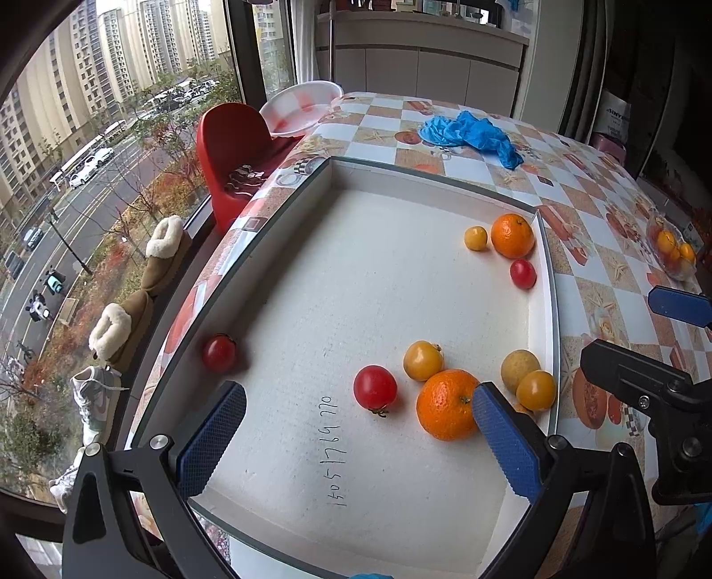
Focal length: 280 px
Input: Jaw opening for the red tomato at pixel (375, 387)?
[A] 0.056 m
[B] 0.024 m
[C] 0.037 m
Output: B
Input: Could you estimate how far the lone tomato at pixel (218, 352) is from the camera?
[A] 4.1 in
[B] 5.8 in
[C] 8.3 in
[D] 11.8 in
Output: B
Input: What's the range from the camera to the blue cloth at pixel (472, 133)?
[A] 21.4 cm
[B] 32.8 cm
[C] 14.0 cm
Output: B
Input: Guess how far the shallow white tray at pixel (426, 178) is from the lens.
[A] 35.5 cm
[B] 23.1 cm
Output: B
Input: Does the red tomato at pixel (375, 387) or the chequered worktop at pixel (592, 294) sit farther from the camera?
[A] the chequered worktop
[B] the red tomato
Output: A
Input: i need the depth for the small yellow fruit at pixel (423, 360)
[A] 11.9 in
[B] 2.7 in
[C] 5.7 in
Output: C
